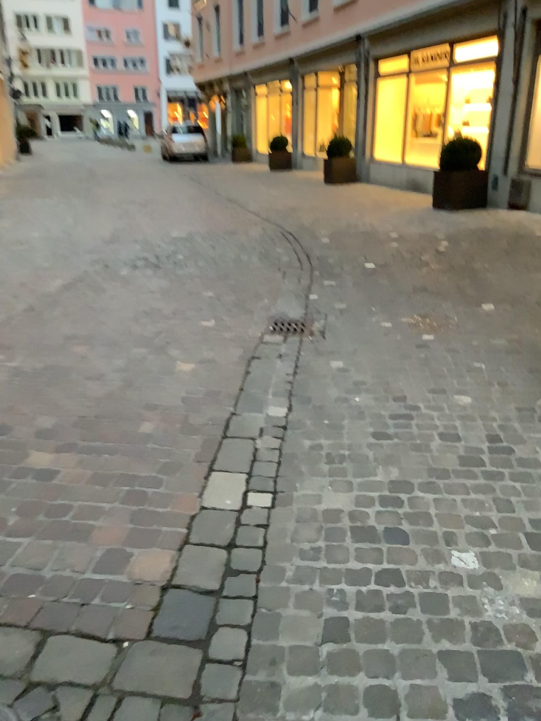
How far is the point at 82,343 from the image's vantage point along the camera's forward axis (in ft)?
12.4

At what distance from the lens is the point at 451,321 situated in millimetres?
4207

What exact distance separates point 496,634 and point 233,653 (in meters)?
0.69

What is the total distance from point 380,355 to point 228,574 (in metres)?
2.09

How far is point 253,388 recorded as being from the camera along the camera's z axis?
10.4 feet

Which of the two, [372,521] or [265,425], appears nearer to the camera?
[372,521]

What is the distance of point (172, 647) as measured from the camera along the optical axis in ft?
5.04

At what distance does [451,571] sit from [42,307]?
11.6ft

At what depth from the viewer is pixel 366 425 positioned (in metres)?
2.77

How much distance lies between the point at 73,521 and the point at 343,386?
1630mm

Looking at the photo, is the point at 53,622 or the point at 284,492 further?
the point at 284,492

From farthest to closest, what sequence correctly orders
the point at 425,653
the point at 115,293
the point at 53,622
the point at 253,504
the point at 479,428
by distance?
the point at 115,293, the point at 479,428, the point at 253,504, the point at 53,622, the point at 425,653

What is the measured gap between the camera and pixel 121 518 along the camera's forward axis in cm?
207

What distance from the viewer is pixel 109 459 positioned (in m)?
2.46

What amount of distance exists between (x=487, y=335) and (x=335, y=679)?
293cm

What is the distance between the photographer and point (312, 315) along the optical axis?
4.35 meters

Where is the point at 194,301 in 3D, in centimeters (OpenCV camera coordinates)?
(-58, -40, 460)

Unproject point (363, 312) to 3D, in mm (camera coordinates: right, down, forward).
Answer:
(697, -296, 4395)

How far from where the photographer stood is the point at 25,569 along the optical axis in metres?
1.82

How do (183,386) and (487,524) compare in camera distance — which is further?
(183,386)

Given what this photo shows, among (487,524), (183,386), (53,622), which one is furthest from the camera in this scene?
(183,386)

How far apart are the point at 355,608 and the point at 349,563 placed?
0.19 m

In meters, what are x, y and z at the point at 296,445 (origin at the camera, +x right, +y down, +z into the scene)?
(0.12, 0.41, 2.61)
